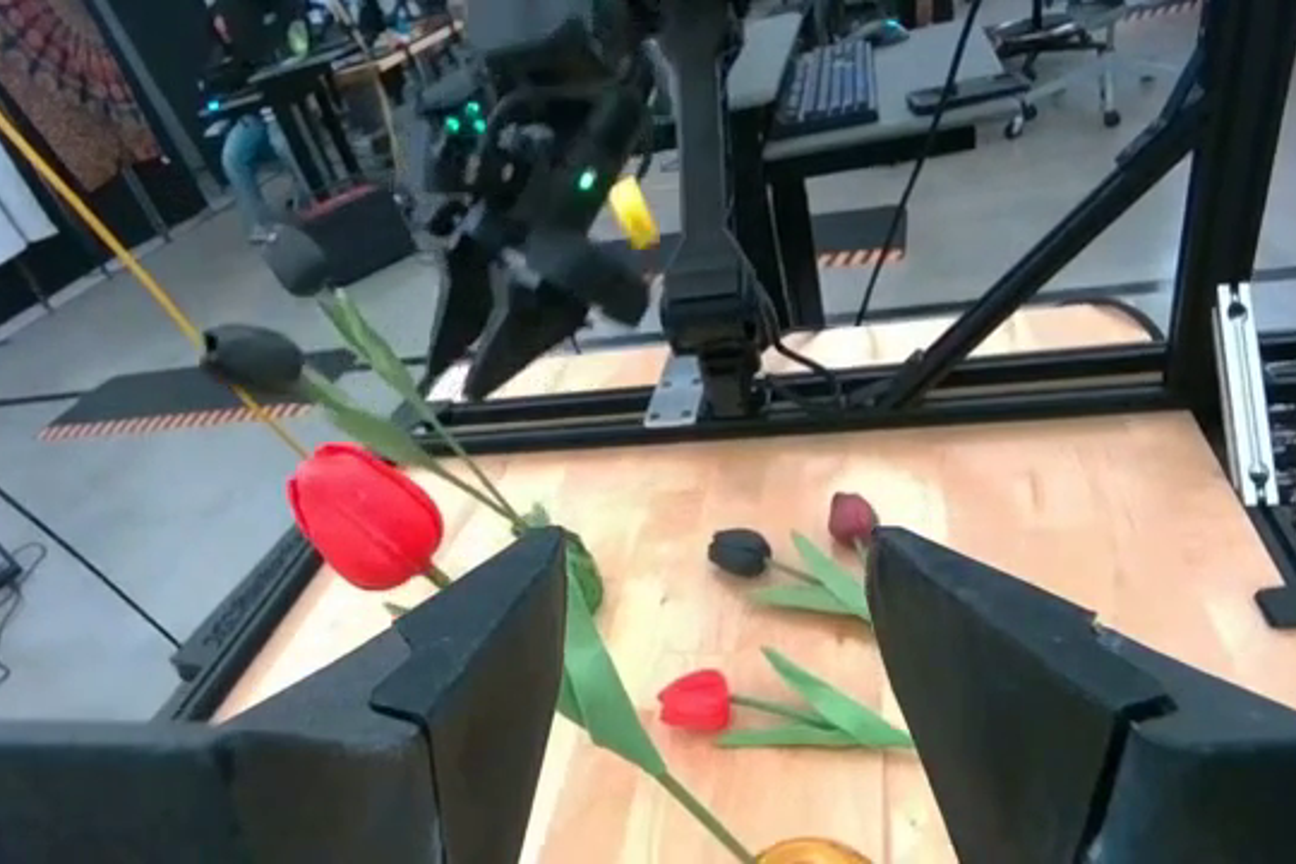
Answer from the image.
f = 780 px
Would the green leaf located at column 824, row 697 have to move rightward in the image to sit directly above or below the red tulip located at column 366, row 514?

No.

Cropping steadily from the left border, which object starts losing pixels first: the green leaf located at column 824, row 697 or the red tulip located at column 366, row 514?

The red tulip.

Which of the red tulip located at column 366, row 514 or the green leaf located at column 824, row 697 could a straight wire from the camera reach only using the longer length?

The green leaf.

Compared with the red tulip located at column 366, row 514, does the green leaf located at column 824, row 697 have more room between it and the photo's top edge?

Yes.

